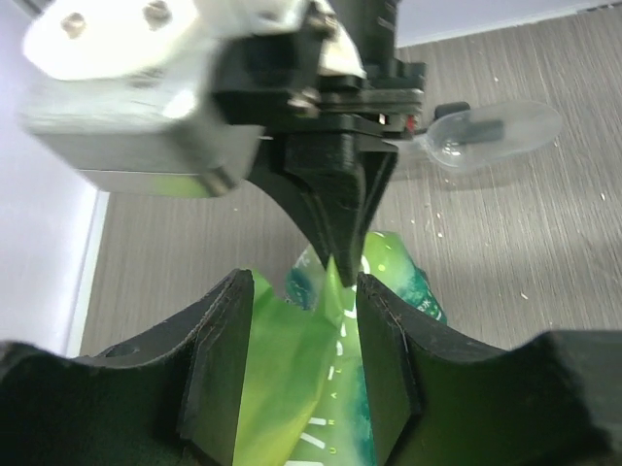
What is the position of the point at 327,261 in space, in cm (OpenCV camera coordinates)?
(0.8, 1.4, 20.4)

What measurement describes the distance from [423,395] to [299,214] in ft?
0.386

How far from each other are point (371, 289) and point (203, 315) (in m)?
0.052

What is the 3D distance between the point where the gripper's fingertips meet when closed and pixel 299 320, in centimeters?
6.0

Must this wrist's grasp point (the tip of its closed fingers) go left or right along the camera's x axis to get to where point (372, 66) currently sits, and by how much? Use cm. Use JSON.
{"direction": "right", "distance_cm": 2.3}

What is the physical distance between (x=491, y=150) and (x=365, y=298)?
13.51 inches

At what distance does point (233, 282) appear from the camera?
0.412 ft

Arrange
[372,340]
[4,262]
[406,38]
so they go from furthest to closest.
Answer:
1. [406,38]
2. [4,262]
3. [372,340]

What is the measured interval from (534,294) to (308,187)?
293 millimetres

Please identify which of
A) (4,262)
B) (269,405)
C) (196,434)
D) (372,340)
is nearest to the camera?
(196,434)

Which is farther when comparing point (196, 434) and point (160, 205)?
point (160, 205)

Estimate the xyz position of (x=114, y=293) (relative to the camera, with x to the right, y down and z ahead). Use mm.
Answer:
(-242, 72, 464)

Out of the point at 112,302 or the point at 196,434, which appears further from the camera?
the point at 112,302

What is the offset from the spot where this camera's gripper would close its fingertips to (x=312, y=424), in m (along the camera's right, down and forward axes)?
(0.004, 0.082, 0.051)

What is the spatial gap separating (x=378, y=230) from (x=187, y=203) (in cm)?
24.3

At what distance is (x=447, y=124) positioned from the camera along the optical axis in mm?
412

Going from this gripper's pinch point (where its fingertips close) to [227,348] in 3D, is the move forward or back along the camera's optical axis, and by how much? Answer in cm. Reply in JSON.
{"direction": "back", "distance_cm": 4.8}

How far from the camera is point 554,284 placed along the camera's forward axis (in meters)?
0.345

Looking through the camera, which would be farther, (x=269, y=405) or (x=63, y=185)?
(x=63, y=185)

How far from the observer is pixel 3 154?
16.72 inches

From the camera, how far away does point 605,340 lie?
35 mm

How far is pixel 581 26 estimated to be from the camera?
42.4 cm

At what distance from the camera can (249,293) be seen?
13.7 centimetres

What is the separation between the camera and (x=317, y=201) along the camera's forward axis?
0.161 m

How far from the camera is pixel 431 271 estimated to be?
37.8 centimetres

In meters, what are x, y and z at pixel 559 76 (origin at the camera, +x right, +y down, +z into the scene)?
(0.270, -0.173, 0.411)
